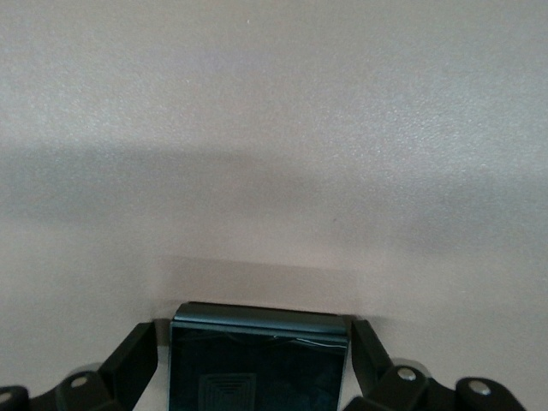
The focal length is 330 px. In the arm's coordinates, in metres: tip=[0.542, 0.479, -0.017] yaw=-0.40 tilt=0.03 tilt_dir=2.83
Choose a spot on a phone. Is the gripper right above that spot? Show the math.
Phone: pixel (257, 364)
Where the gripper would land: (254, 327)
Gap right in the image ≈ 0.003 m
Gap up in the image ≈ 0.000 m
Image right, in the arm's axes = (cos(yaw), sin(yaw)) = (cos(-0.40), sin(-0.40)) = (0.921, -0.389)
Image up, in the arm's axes = (-sin(yaw), cos(yaw)) = (0.389, 0.921)
Move = gap right · image right + gap up · image up = 0.003 · (0.921, -0.389) + 0.000 · (0.389, 0.921) = (0.003, -0.001) m
Target = tip + move = (0.542, 0.479) + (0.003, -0.001) = (0.545, 0.478) m
Distance to move = √(0.003² + (-0.001)²) = 0.003 m
Lined up (within 0.02 m)? 0.003 < 0.02, so yes
